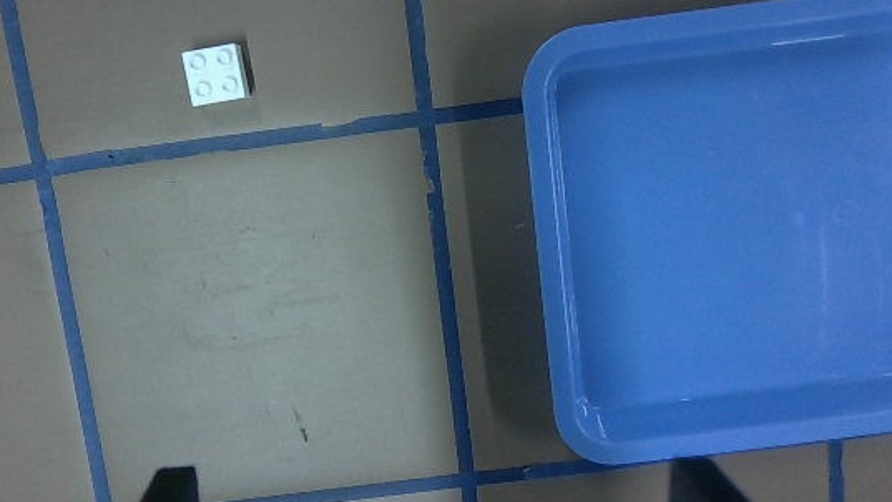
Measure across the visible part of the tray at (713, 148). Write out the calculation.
Real span: about 26.3 cm
Opposite edges: (705, 10), (749, 447)
Apparent span = sqrt((749 - 705)^2 + (447 - 10)^2) = 439 px
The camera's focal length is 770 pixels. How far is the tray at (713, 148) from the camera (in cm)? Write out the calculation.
Depth = focal length * real span / apparent span = 770 * 26.3 / 439 = 46.1 cm
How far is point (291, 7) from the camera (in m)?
0.462
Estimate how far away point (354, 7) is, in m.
0.462
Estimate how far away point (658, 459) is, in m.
0.471
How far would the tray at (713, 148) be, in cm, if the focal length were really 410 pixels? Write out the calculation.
Depth = focal length * real span / apparent span = 410 * 26.3 / 439 = 24.6 cm
